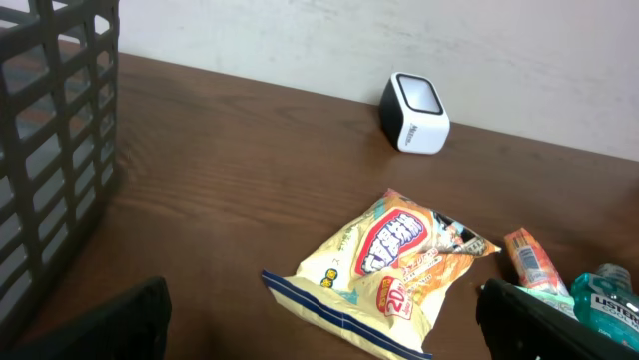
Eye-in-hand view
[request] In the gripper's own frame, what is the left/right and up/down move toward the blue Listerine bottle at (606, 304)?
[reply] Right by 27.7 centimetres, down by 17.3 centimetres
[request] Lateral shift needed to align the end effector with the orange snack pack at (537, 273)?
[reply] Right by 21.2 centimetres
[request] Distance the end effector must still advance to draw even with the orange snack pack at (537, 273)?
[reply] 17.3 centimetres
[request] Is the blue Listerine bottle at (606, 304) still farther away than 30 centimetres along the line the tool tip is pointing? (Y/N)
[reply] N
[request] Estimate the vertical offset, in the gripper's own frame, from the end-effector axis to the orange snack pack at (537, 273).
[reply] Down by 14.8 centimetres
